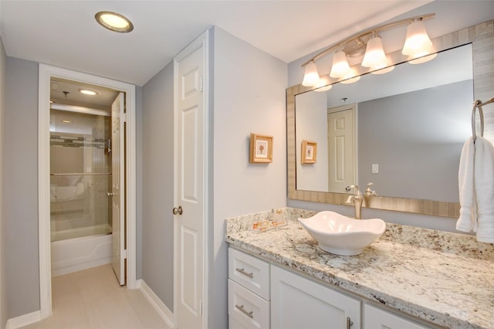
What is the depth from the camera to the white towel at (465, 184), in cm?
88.4
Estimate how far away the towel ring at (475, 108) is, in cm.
94.5
